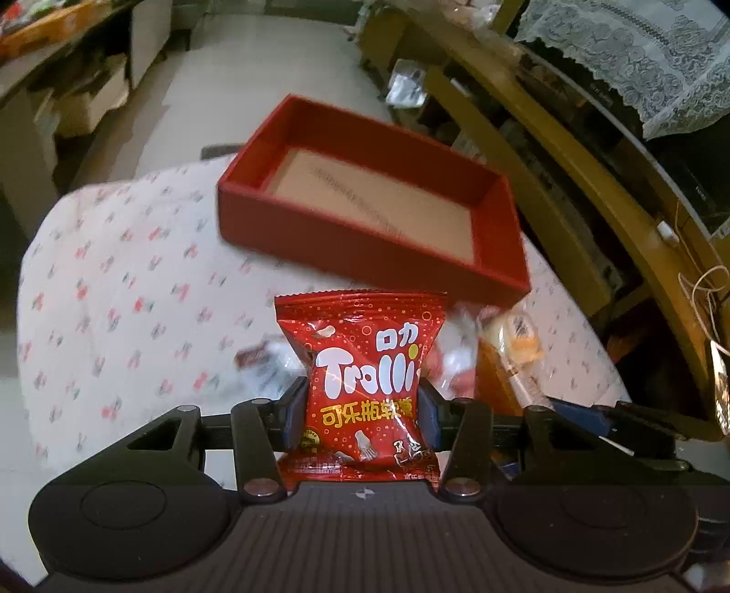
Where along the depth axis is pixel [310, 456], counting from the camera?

Around 120 millimeters

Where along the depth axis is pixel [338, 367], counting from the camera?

Around 136 millimeters

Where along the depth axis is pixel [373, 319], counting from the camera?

Around 145 millimeters

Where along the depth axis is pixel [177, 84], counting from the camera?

Around 878 millimeters

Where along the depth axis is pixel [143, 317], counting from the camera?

Around 231 millimeters

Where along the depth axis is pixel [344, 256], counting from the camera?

Around 284 millimeters

